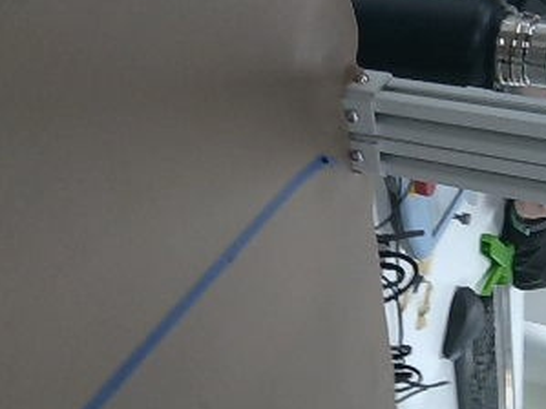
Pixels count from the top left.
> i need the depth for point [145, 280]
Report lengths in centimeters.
Approximately 43 centimeters
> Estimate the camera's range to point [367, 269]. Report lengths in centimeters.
Approximately 65 centimeters
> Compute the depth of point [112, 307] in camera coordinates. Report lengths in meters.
Approximately 0.41 meters
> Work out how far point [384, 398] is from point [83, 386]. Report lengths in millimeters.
Approximately 390 millimeters
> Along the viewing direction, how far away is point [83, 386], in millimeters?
Approximately 402 millimeters
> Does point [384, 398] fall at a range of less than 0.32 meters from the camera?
No
